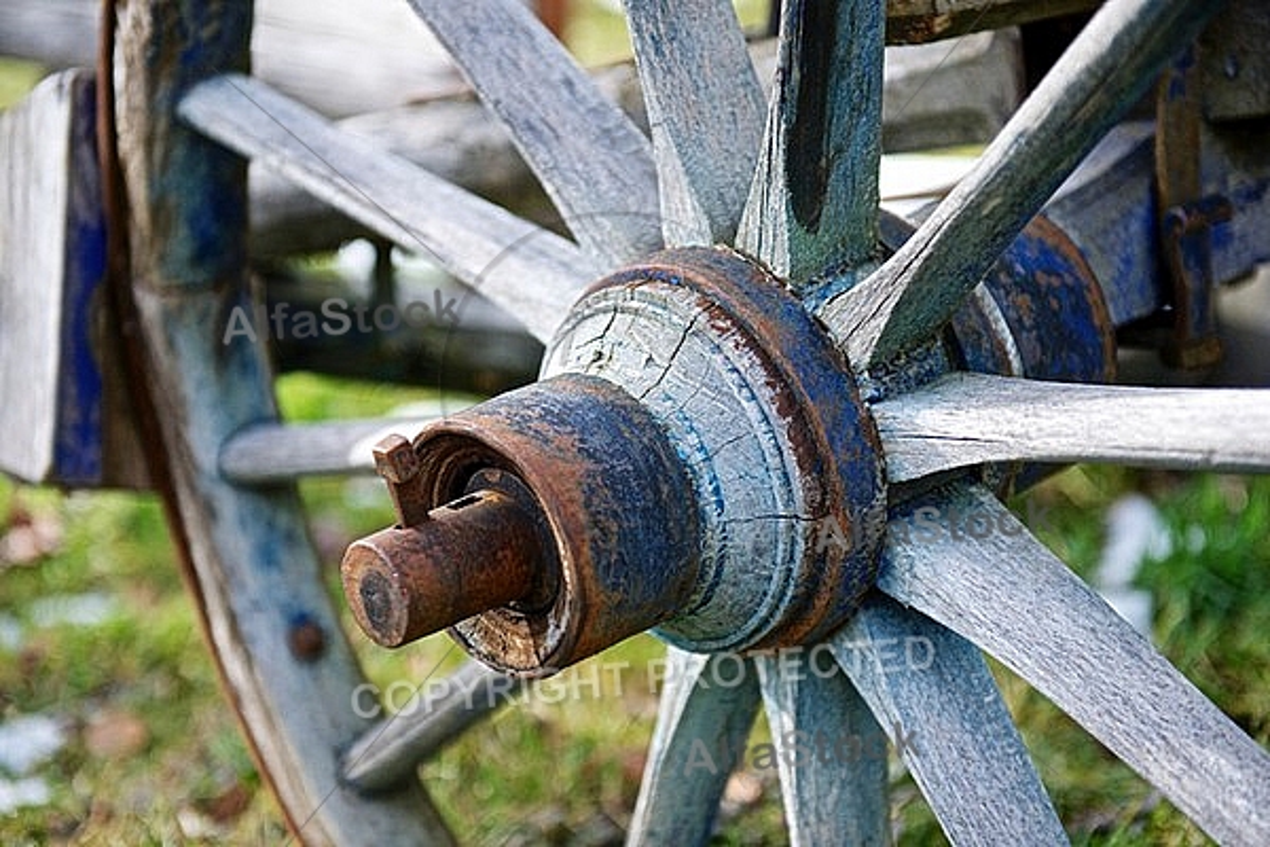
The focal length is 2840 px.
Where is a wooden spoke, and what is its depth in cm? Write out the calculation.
Position in the image: (396, 197)
Edges: (193, 92), (574, 295)
Size in the image = sqrt((574 - 193)^2 + (295 - 92)^2) = 432 px
Real size ≈ 26.1 cm
Distance from the camera = focal length * real size / size in the image = 2840 * 26.1 / 432 = 171.6 cm
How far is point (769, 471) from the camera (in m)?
1.417
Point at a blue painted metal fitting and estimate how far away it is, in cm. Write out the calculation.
Position in the image: (578, 515)
Edges: (534, 384), (610, 644)
Size in the image = sqrt((610 - 534)^2 + (644 - 384)^2) = 271 px
Real size ≈ 13.4 cm
Distance from the camera = focal length * real size / size in the image = 2840 * 13.4 / 271 = 140.4 cm
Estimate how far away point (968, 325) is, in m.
1.487
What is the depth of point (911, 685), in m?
1.459
